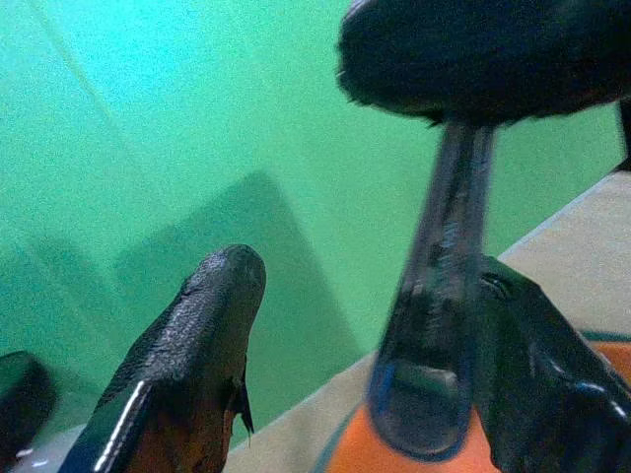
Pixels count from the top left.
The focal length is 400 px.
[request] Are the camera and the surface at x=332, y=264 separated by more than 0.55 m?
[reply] no
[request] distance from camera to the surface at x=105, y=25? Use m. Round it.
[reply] approximately 0.24 m
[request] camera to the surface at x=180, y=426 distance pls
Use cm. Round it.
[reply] approximately 6 cm
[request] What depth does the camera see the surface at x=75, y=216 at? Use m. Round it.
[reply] approximately 0.26 m
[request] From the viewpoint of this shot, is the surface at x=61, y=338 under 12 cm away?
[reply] no
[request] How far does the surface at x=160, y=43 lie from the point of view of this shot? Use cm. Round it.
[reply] approximately 26 cm
